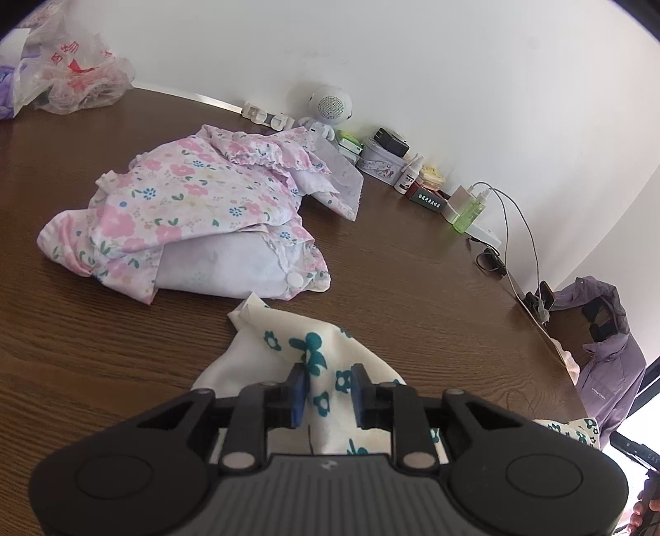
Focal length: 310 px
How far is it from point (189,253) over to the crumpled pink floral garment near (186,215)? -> 1.0 inches
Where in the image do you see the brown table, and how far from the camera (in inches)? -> (124,330), 6.1 inches
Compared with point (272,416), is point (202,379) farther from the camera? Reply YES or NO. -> YES
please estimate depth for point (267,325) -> 7.0 inches
